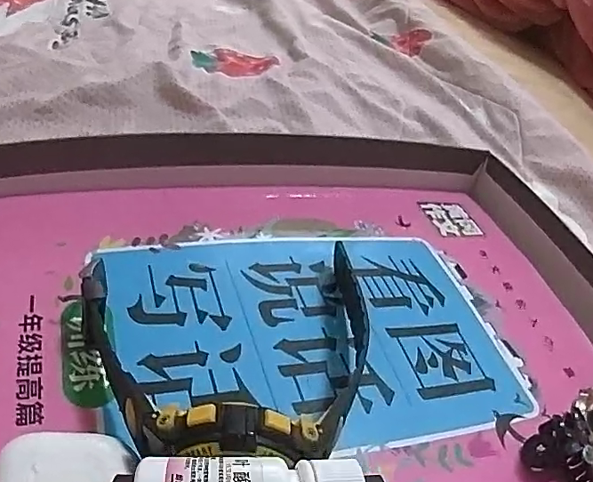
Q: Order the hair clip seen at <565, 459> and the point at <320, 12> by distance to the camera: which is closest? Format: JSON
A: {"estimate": "hair clip seen at <565, 459>"}
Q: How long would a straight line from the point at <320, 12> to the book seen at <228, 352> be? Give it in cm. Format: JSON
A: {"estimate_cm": 54.9}
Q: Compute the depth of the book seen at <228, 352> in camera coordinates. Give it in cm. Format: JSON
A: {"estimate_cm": 19.5}
